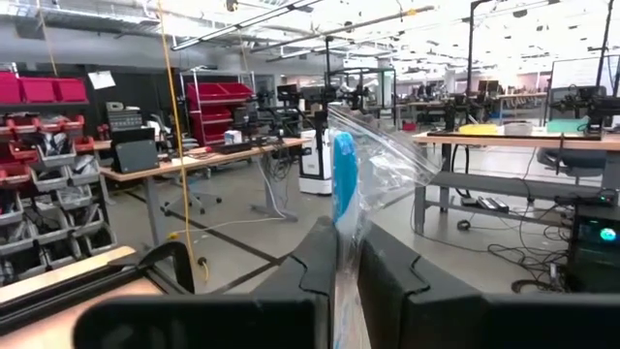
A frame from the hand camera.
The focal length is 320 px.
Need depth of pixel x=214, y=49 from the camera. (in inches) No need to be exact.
214 inches

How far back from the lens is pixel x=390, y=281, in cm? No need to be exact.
7 centimetres

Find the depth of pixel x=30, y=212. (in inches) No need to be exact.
67 inches

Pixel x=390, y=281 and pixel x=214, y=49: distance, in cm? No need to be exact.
605 centimetres

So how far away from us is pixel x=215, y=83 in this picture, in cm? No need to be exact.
507 centimetres

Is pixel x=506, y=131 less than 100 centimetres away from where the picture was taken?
Nope

